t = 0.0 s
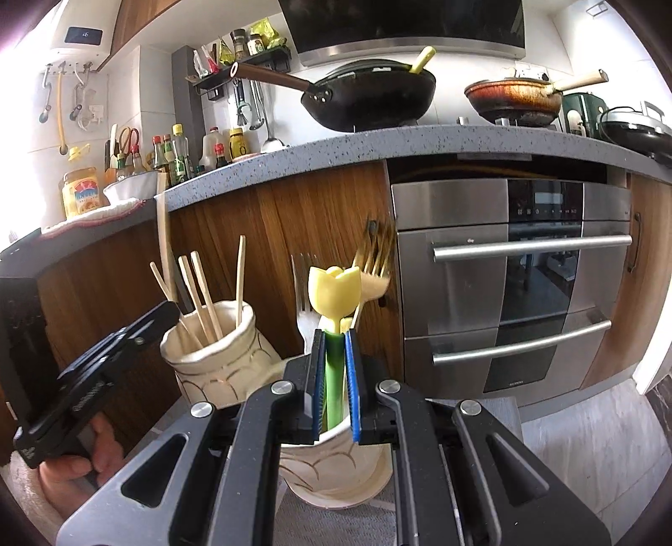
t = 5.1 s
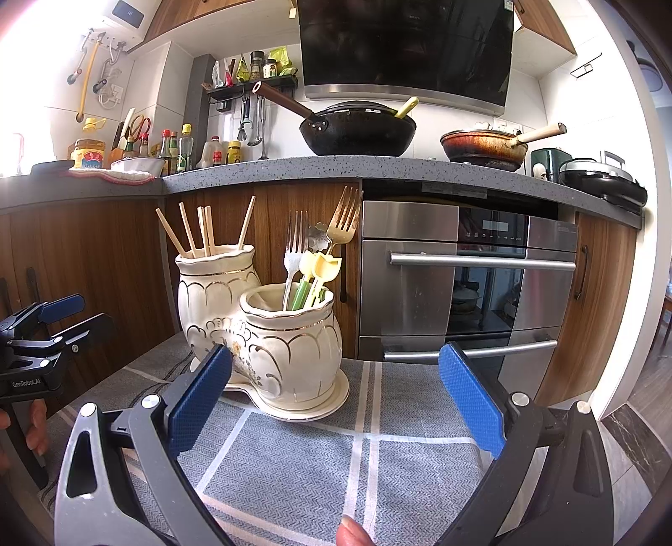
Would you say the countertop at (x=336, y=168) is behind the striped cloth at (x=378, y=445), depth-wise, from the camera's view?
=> yes
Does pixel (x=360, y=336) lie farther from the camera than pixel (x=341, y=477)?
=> yes
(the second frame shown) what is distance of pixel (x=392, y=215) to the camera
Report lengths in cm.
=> 48.6
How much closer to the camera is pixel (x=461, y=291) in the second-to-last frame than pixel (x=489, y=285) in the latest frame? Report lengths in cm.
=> 8.2
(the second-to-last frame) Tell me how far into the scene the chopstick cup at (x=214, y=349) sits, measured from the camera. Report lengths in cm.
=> 14.8
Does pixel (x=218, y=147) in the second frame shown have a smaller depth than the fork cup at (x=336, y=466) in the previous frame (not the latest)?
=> no
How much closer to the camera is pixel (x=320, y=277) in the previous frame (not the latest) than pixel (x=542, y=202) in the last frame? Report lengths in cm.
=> 35.9
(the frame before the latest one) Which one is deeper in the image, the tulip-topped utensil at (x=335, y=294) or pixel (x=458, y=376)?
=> pixel (x=458, y=376)
